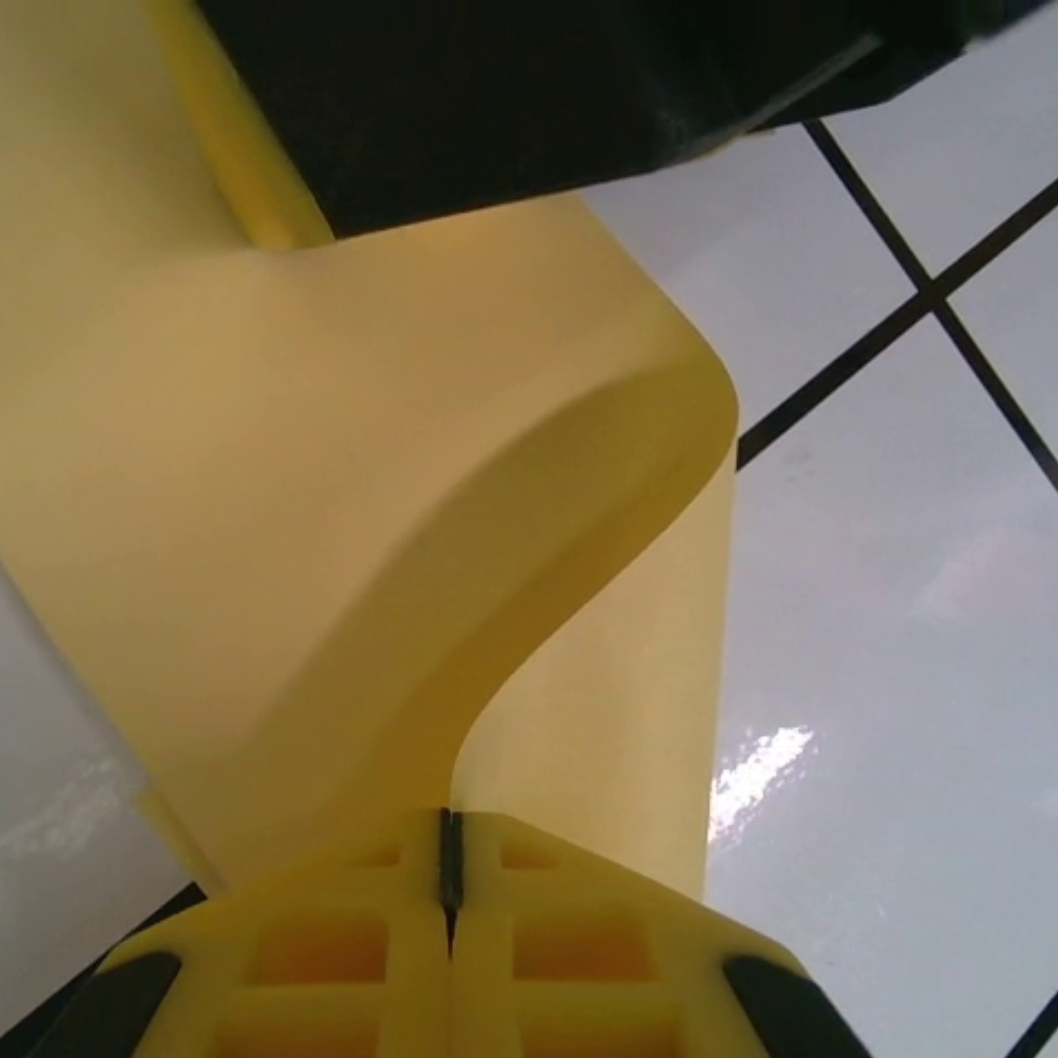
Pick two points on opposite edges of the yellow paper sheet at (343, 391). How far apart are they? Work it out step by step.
Physical size: about 9.6 cm
Opposite edges: (32, 604), (593, 222)
Size in pixels = sqrt((593 - 32)^2 + (604 - 222)^2) = 679 px
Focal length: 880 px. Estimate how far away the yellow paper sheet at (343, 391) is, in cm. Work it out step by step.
Depth = focal length * physical size / size in pixels = 880 * 9.6 / 679 = 12.4 cm
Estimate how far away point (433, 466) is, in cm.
12.2
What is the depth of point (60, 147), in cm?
11.6
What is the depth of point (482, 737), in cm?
9.5
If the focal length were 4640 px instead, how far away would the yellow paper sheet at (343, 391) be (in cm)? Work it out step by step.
Depth = focal length * physical size / size in pixels = 4640 * 9.6 / 679 = 65.6 cm
